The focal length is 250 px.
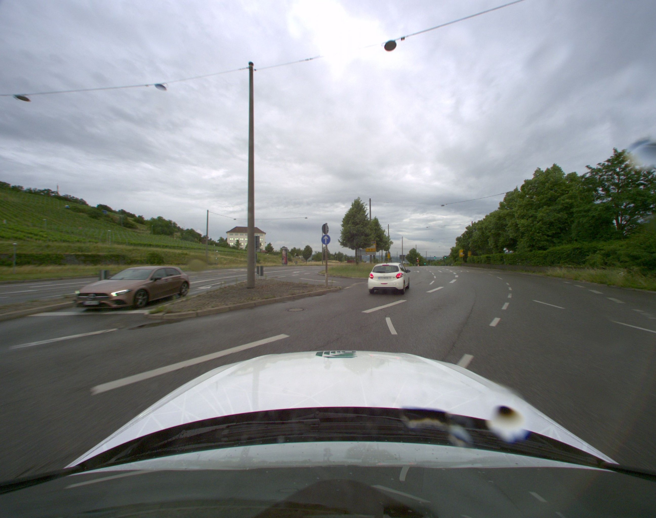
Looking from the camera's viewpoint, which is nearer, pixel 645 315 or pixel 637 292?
pixel 645 315

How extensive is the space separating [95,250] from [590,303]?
233ft

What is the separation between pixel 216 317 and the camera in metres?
7.37

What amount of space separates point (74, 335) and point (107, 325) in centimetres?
89

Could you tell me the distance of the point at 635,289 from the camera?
12.1 metres

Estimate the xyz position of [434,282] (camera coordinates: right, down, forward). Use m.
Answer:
(7.01, 1.72, 16.93)

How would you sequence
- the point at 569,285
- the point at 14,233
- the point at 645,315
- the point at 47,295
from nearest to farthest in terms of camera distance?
the point at 645,315
the point at 47,295
the point at 569,285
the point at 14,233

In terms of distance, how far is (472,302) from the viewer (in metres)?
8.79

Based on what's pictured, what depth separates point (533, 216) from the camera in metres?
31.1

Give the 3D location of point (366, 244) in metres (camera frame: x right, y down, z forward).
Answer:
(4.75, -1.76, 34.62)

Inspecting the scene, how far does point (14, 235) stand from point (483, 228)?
98958mm

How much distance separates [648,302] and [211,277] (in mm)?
25466

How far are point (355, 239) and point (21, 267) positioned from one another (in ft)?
178

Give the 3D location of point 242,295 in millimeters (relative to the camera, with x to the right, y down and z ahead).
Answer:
(-3725, 1558, 10121)

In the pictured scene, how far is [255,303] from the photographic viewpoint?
351 inches

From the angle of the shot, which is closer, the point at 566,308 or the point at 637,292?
the point at 566,308

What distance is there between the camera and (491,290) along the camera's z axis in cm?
1233

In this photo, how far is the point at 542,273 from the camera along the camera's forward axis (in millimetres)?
25241

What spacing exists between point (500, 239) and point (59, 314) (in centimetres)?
4985

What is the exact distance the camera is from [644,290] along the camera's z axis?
38.5 ft

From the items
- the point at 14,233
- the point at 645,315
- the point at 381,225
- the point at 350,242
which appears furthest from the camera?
the point at 14,233

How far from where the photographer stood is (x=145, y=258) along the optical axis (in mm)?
55624

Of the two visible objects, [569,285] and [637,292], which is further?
[569,285]
